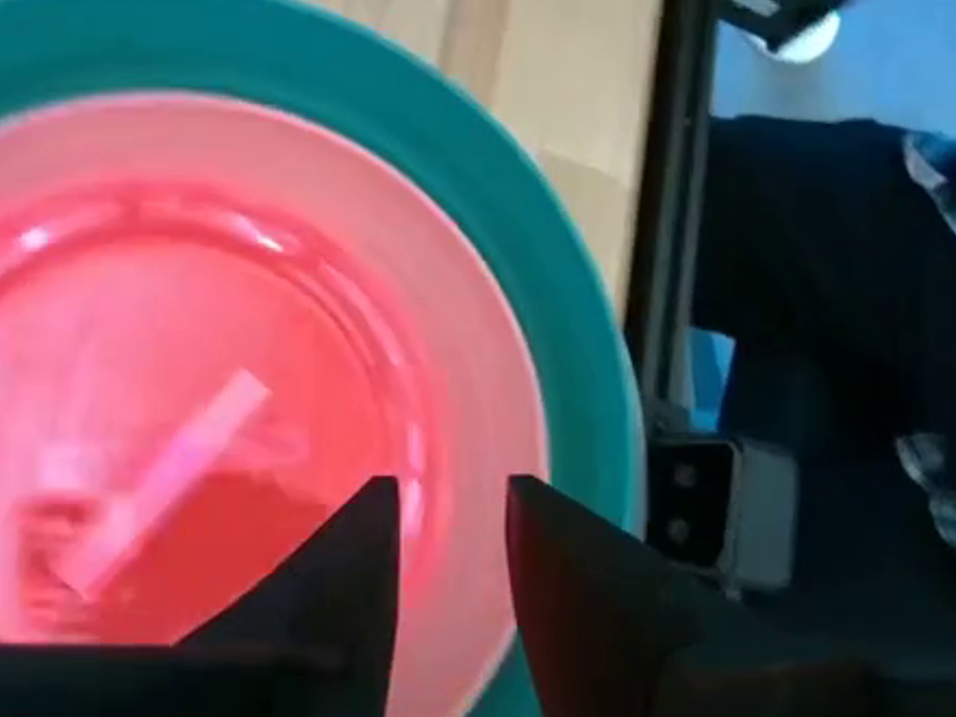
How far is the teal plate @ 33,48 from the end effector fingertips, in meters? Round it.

About 0.16 meters.

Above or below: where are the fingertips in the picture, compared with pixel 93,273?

The fingertips appear below pixel 93,273 in the picture.

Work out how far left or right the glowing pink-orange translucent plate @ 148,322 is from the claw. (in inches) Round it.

It comes to 3 inches to the left.

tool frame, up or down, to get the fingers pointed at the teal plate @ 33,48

Move up.

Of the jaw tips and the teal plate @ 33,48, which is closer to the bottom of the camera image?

The jaw tips are nearer the bottom of the camera image than the teal plate @ 33,48.

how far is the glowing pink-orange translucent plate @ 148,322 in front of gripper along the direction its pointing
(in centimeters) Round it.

Approximately 9 centimeters.

